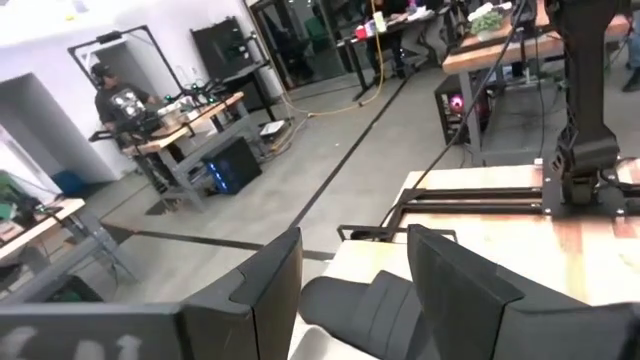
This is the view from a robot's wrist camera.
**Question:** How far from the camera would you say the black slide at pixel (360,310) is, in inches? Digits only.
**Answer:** 15.0

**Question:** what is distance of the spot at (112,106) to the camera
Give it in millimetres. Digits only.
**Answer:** 3221

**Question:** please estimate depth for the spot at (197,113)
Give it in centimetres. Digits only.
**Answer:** 345.5

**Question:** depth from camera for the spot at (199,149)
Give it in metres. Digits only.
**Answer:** 3.415

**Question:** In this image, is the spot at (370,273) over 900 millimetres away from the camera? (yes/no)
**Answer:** No.

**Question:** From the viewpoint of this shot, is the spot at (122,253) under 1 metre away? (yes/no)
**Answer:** No.

